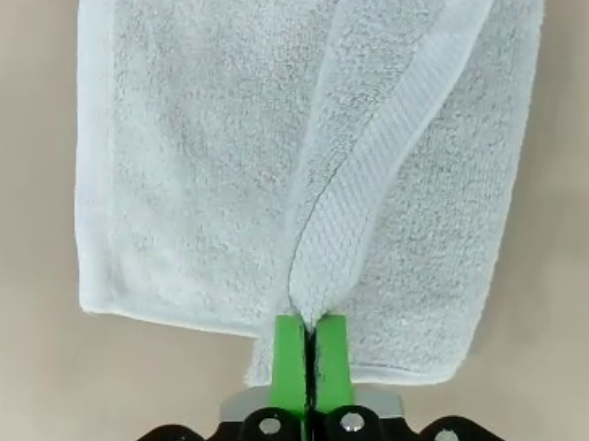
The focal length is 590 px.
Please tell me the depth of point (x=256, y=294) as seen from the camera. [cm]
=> 26.1 cm.
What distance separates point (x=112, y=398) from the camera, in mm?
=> 295 mm.
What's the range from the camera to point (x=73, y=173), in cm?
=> 25.7 cm.
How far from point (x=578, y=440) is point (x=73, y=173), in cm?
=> 28.2 cm.
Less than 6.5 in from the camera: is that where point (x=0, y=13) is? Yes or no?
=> No.
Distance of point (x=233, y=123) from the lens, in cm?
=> 23.7 cm.
